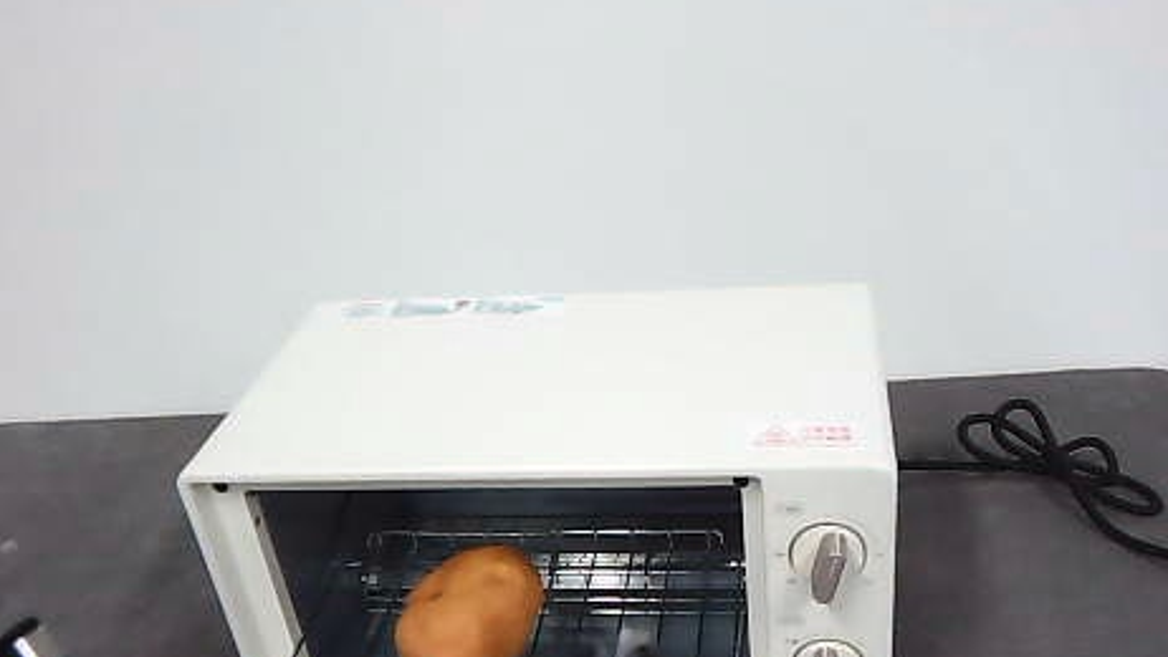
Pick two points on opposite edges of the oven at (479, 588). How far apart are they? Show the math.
Physical span ≈ 36.3 cm
Opposite edges: (217, 597), (897, 575)
Span in pixels = sqrt((897 - 217)^2 + (597 - 575)^2) = 680 px
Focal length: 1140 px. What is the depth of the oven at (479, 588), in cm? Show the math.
Depth = focal length * physical span / span in pixels = 1140 * 36.3 / 680 = 60.9 cm
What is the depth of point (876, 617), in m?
0.580
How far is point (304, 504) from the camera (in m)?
0.658
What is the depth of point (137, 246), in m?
0.975
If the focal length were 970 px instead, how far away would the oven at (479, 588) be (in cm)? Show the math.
Depth = focal length * physical span / span in pixels = 970 * 36.3 / 680 = 51.8 cm
